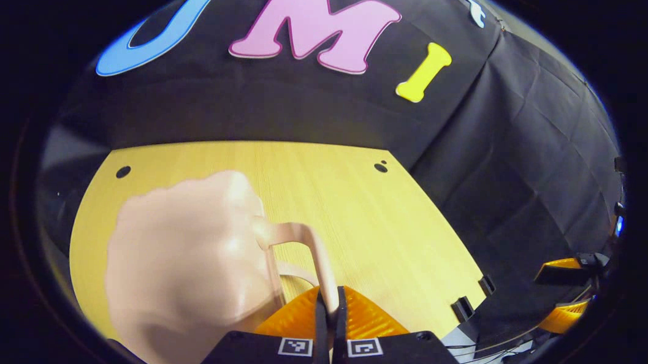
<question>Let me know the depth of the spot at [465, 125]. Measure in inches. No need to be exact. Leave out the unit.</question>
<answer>26</answer>
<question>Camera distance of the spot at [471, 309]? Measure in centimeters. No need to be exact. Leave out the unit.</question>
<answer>27</answer>
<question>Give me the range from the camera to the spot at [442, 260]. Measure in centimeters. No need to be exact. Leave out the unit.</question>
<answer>44</answer>
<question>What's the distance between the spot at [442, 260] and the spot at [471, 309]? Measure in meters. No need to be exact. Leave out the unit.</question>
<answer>0.19</answer>
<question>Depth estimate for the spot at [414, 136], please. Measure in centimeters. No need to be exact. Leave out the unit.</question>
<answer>72</answer>
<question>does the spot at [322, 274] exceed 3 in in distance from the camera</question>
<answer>yep</answer>
